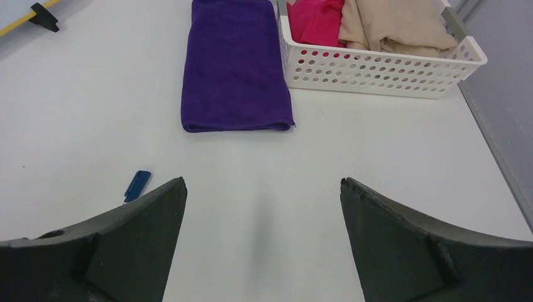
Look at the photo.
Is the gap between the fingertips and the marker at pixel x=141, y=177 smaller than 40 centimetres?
yes
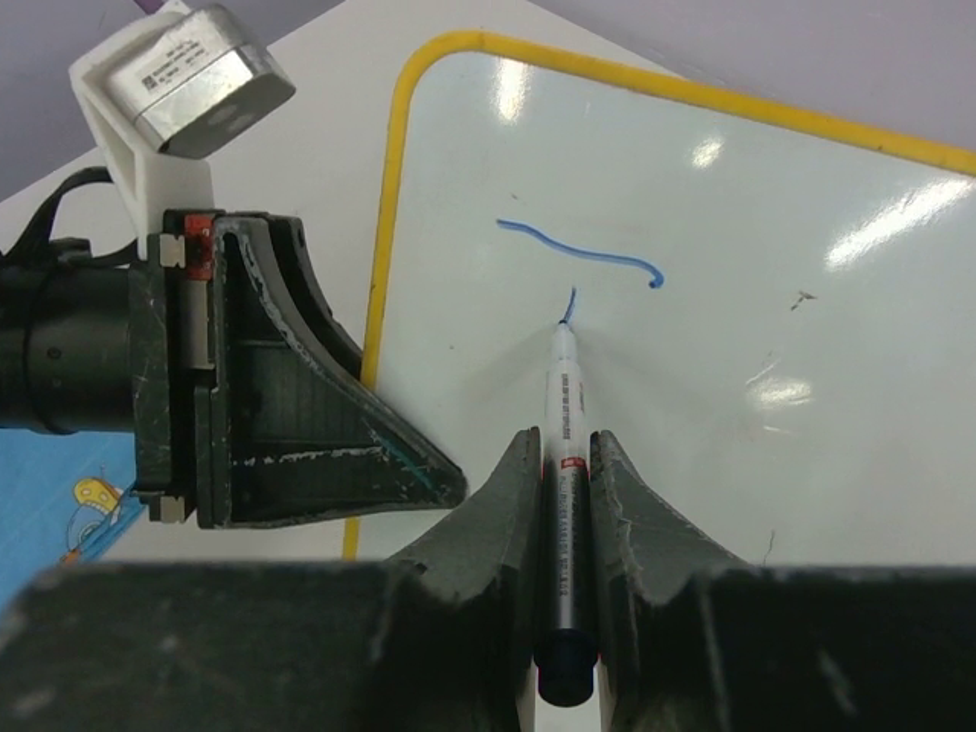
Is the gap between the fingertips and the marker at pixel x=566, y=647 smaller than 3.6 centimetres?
no
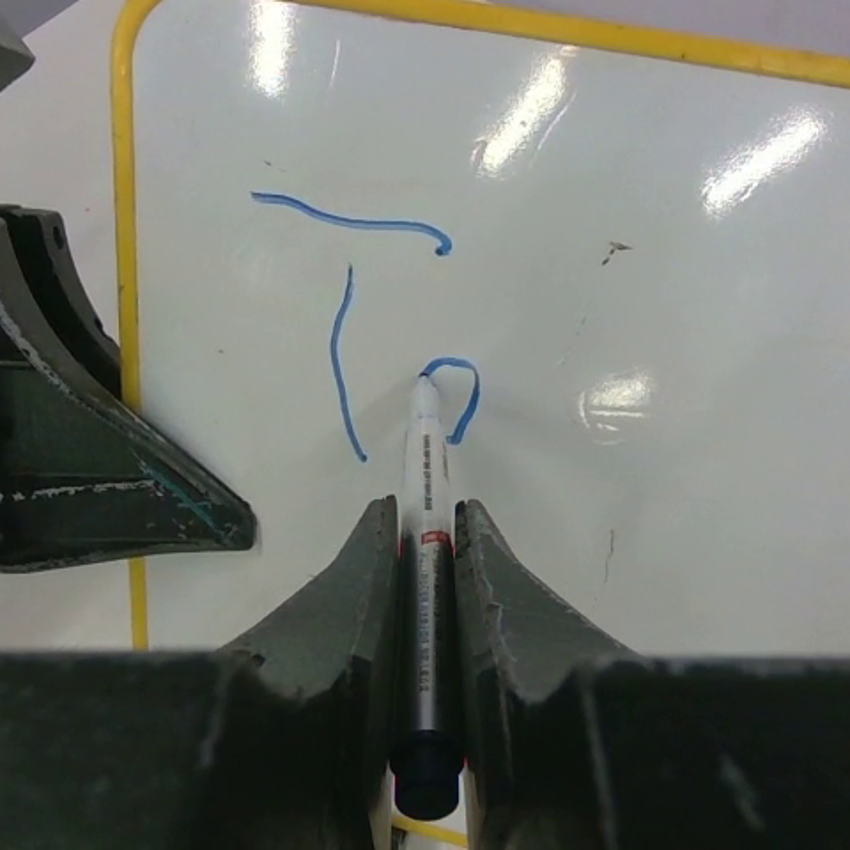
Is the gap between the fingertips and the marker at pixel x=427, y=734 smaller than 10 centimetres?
yes
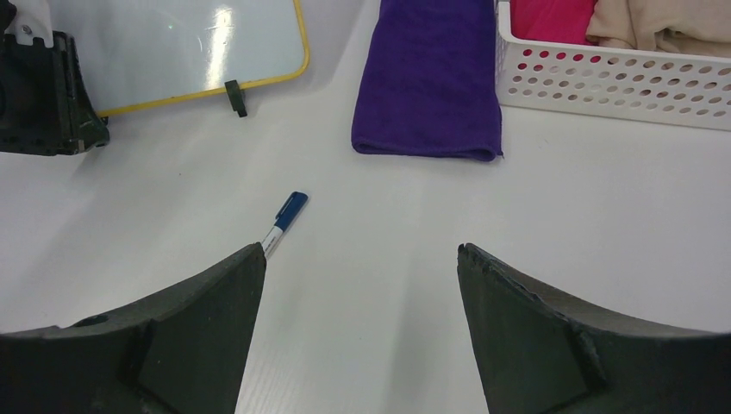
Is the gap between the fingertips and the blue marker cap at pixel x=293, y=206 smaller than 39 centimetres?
yes
